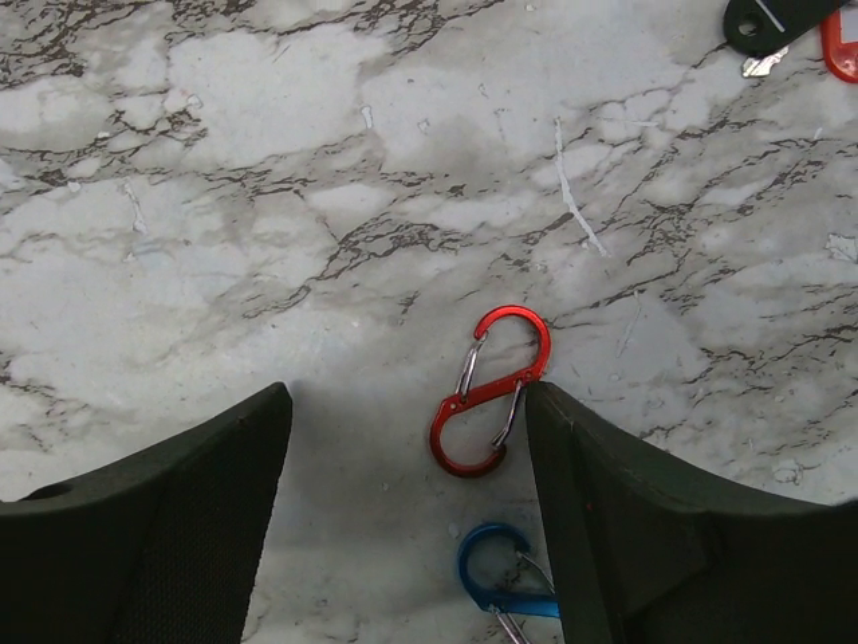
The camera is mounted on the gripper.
Q: Is the blue carabiner located at <492, 600> situated farther than 4 cm from the tips of the gripper's fingers, straight-line? Format: JSON
A: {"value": true}
Q: Which sideways direction, as seen in the image, moves the gripper away from the red carabiner located at <465, 399>? Format: JSON
A: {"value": "left"}
Q: Toward the red carabiner located at <465, 399> in the image: is the blue carabiner located at <492, 600> moved up or down? Format: JSON
A: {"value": "up"}
